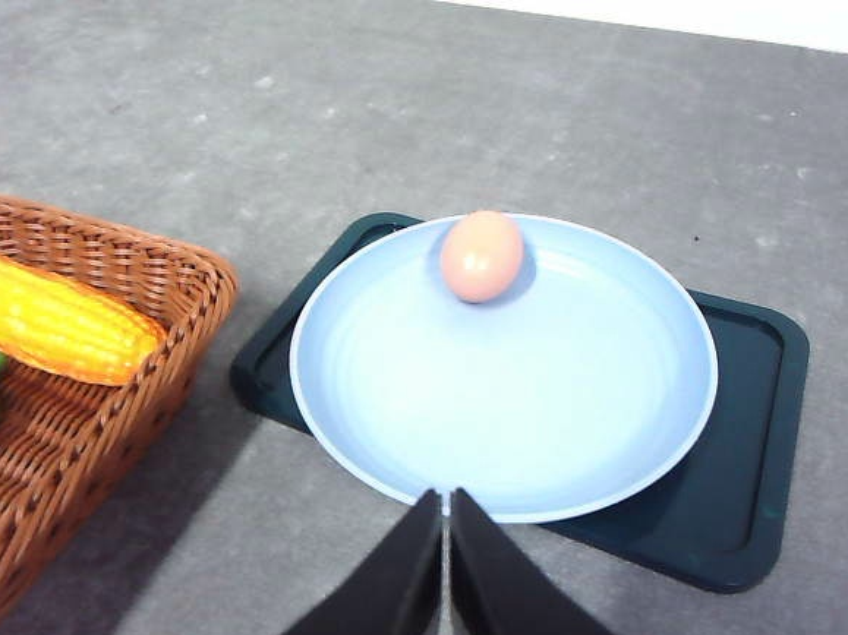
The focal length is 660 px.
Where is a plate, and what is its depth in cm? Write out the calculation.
Location: (549, 398)
Edge pixels: (290, 368), (716, 368)
Apparent size = 716 − 290 = 426 px
Real size ≈ 19.4 cm
Depth = focal length × real size ÷ apparent size = 660 × 19.4 ÷ 426 = 30.1 cm
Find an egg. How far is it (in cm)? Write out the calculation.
Location: (481, 255)
Edge pixels: (481, 211), (481, 302)
Apparent size = 302 − 211 = 91 px
Real size ≈ 5.0 cm
Depth = focal length × real size ÷ apparent size = 660 × 5.0 ÷ 91 = 36.3 cm
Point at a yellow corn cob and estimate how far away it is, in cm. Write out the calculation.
Location: (44, 318)
Edge pixels: (38, 368), (68, 278)
Apparent size = √((68 − 38)² + (368 − 278)²) = 95 px
Real size ≈ 4.6 cm
Depth = focal length × real size ÷ apparent size = 660 × 4.6 ÷ 95 = 32.0 cm
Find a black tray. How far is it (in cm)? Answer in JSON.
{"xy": [705, 527], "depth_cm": 27.8}
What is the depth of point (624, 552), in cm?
27.3
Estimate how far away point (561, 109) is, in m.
0.517
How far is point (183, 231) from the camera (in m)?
0.431
